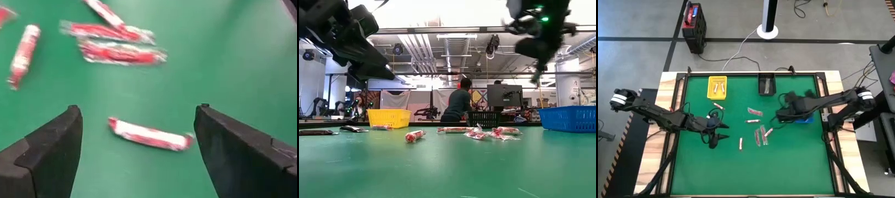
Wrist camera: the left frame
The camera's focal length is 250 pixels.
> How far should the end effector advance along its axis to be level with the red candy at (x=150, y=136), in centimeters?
~9.4 cm
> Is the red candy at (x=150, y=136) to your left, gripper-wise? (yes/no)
no
